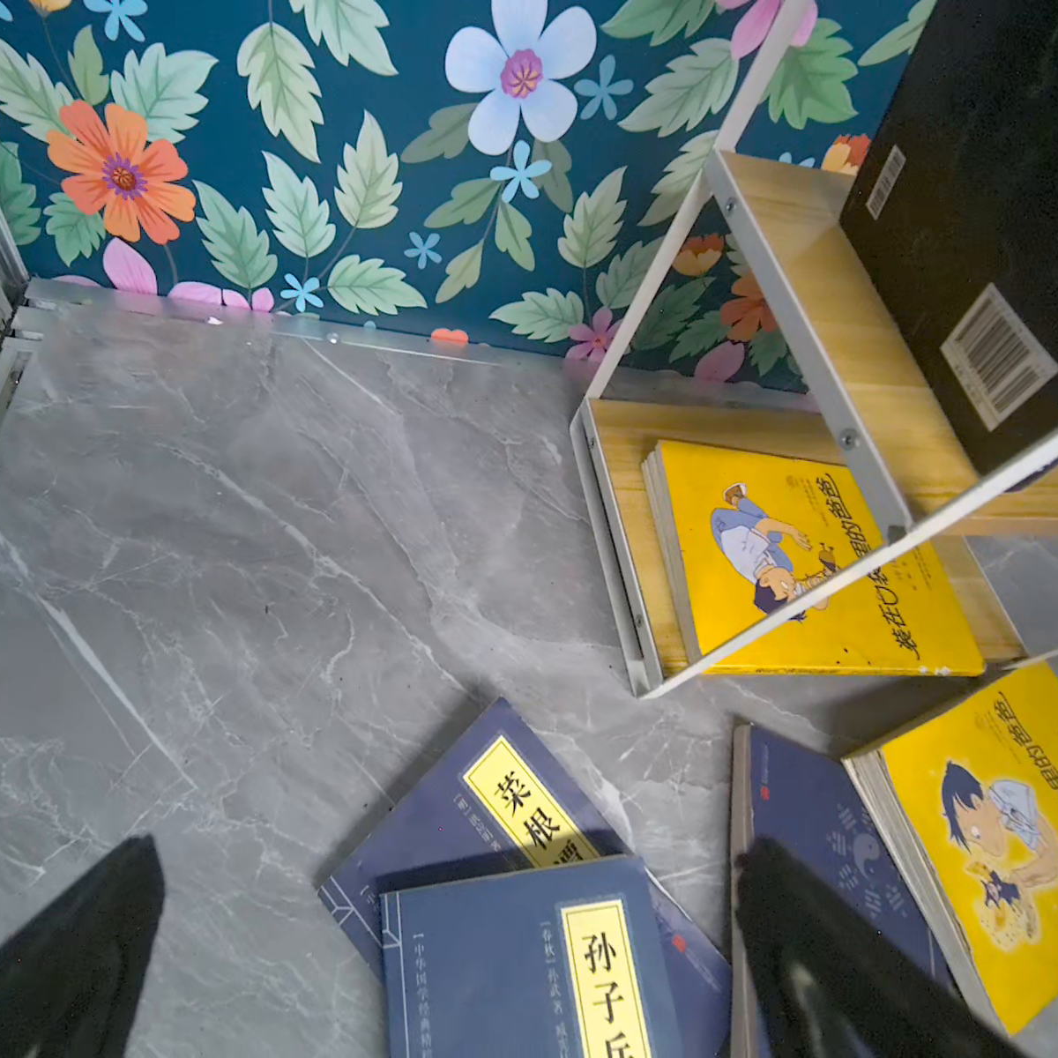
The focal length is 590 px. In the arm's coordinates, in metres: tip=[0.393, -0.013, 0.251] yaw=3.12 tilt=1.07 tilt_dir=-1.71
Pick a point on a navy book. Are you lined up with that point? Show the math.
Navy book: pixel (519, 960)
Spot straight below the gripper: (349, 936)
Error right in the picture ≈ 0.078 m
Error up in the picture ≈ -0.010 m
Picture right, in the arm's axes = (cos(yaw), sin(yaw)) = (cos(3.12), sin(3.12)) = (-1.000, 0.022)
Picture up, in the arm's axes = (-sin(yaw), cos(yaw)) = (-0.022, -1.000)
Move = error right × picture right + error up × picture up = 0.078 × (-1.000, 0.022) + (-0.010) × (-0.022, -1.000) = (-0.078, 0.012) m
New position = tip + move = (0.393, -0.013) + (-0.078, 0.012) = (0.315, -0.001) m
Distance to move = √((-0.078)² + 0.012²) = 0.079 m
Lined up (within 0.02 m)? 0.079 ≥ 0.02, so no
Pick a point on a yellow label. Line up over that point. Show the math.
Yellow label: pixel (596, 923)
Spot straight below the gripper: (349, 936)
Error right in the picture ≈ 0.115 m
Error up in the picture ≈ 0.002 m
Picture right, in the arm's axes = (cos(yaw), sin(yaw)) = (cos(3.12), sin(3.12)) = (-1.000, 0.022)
Picture up, in the arm's axes = (-sin(yaw), cos(yaw)) = (-0.022, -1.000)
Move = error right × picture right + error up × picture up = 0.115 × (-1.000, 0.022) + 0.002 × (-0.022, -1.000) = (-0.115, 0.001) m
New position = tip + move = (0.393, -0.013) + (-0.115, 0.001) = (0.278, -0.012) m
Distance to move = √((-0.115)² + 0.001²) = 0.115 m
Already lined up (within 0.02 m)? 0.115 ≥ 0.02, so no
